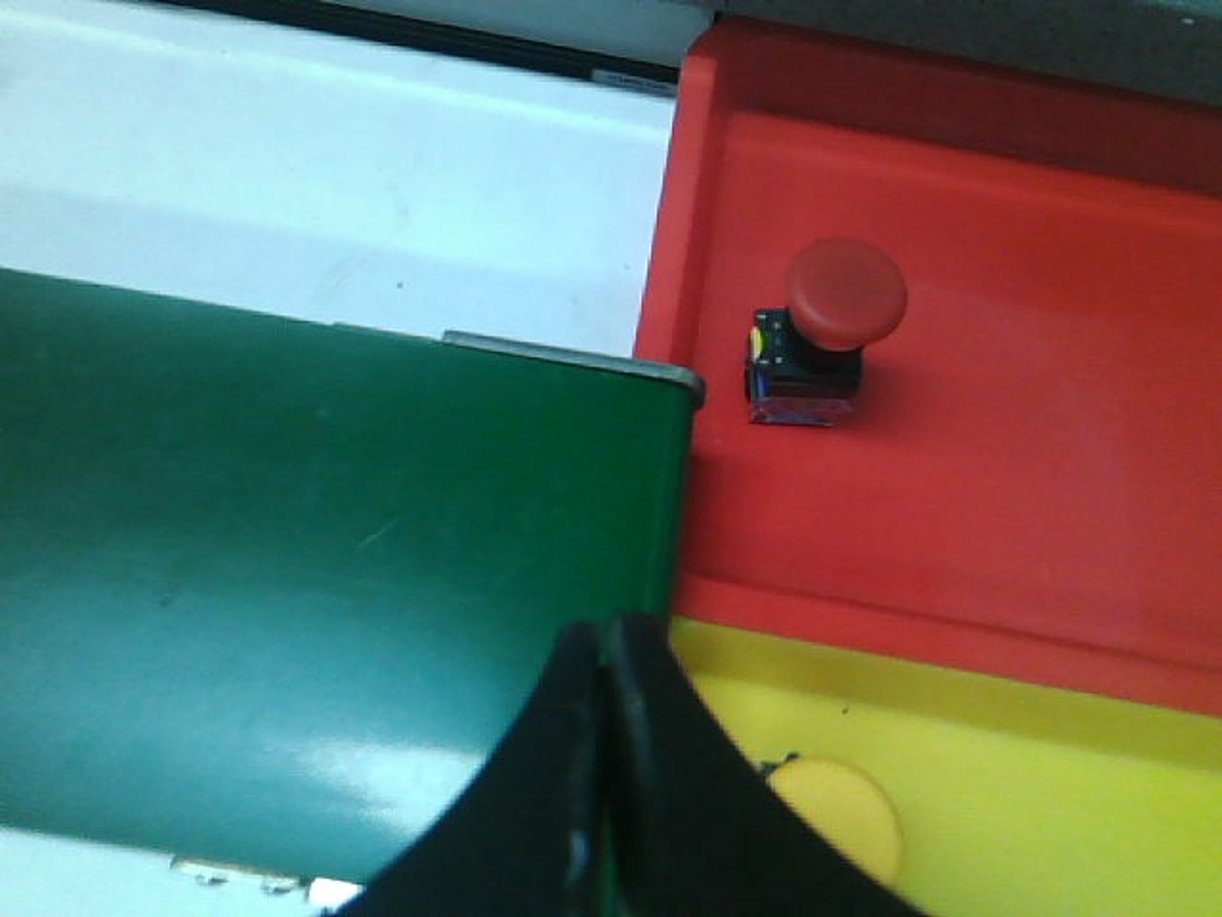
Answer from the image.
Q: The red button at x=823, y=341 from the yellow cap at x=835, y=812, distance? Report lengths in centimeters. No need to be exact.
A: approx. 14 centimetres
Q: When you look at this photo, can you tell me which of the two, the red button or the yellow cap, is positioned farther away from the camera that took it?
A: the red button
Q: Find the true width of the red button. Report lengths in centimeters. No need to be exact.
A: approx. 4 centimetres
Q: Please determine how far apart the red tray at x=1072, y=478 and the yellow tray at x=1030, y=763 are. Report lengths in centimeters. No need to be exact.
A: approx. 11 centimetres
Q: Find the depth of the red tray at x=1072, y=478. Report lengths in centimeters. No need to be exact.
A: approx. 35 centimetres
